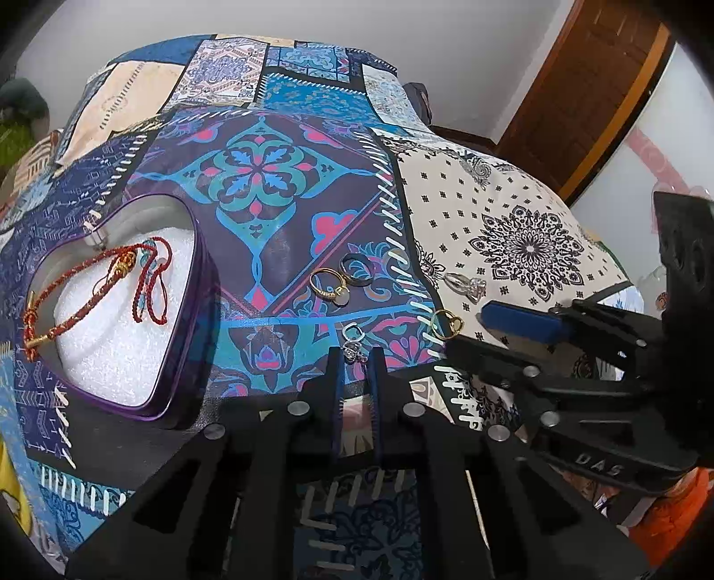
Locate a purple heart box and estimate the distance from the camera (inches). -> (147,312), 3.0 inches
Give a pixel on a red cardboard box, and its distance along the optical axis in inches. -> Not in frame.
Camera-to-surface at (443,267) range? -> About 7.6 inches.
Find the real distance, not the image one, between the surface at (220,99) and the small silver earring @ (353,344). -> About 18.0 inches.
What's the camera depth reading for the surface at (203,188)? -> About 5.6 inches.
